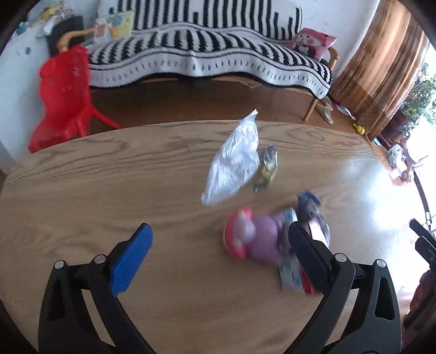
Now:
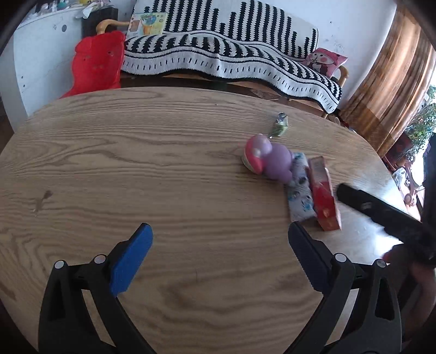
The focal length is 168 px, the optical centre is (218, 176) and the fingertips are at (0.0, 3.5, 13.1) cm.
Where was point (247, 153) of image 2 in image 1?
[227, 238]
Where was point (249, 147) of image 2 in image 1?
[229, 232]
